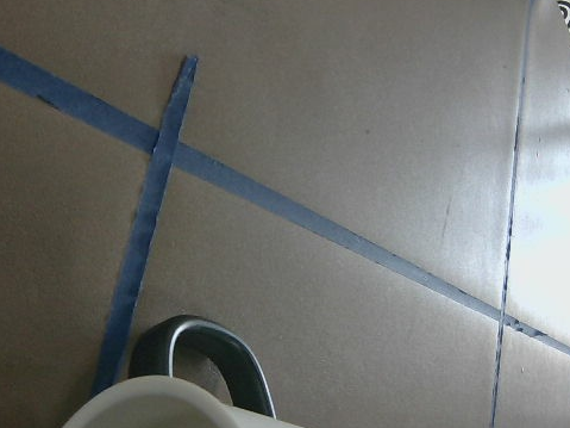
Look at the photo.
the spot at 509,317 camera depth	51.9cm
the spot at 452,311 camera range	41.6cm
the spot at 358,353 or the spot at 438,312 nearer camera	The spot at 358,353
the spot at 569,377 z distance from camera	69.8cm
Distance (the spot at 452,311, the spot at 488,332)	8.0cm
